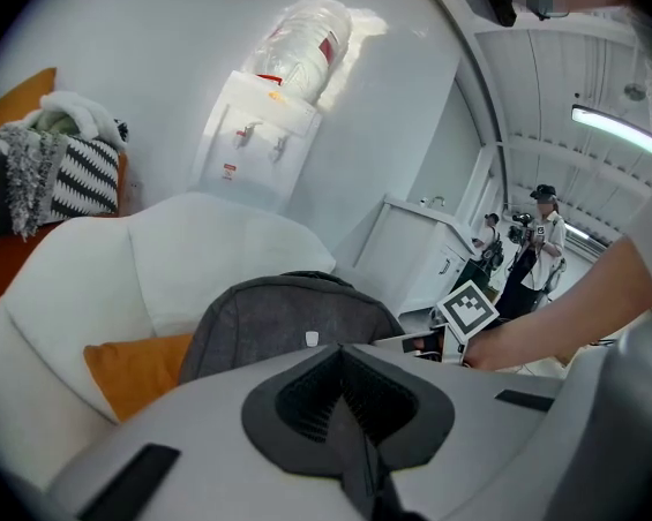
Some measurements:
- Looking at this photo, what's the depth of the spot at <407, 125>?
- approx. 0.937 m
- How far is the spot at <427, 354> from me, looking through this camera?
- approx. 0.208 m
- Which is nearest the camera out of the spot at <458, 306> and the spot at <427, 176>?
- the spot at <458, 306>
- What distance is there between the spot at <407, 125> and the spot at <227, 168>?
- approx. 1.183 m
